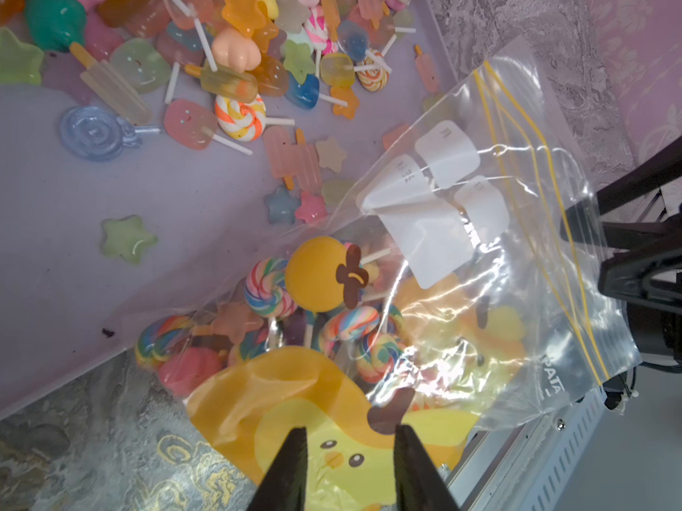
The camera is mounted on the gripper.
Question: Tell me how far into the scene the surface at <273, 233> sits, measured from the camera. A rough figure will do.
Answer: roughly 18 cm

Question: Estimate depth: the surface at <306, 277>. A rough figure will do.
Answer: roughly 13 cm

Question: How far is the surface at <341, 52> from where the picture was taken? A rough figure will do.
Answer: roughly 21 cm

Question: Is the surface at <472, 454> nearer to the camera than the surface at <125, 226>, or the other way round?
Answer: the surface at <125, 226>

Question: Not the pixel distance, the real one: how far is the surface at <75, 274> from the surface at <306, 277>? A rough figure will do.
Answer: roughly 10 cm

Question: Let me check the distance from the surface at <341, 52> to the surface at <472, 454>. A rough figure will do.
Answer: roughly 29 cm

Question: Tell me the distance from the camera to the surface at <346, 465>. A rough figure will do.
Answer: roughly 14 cm

Question: please estimate depth for the surface at <75, 274>
A rough figure will do.
Answer: roughly 14 cm

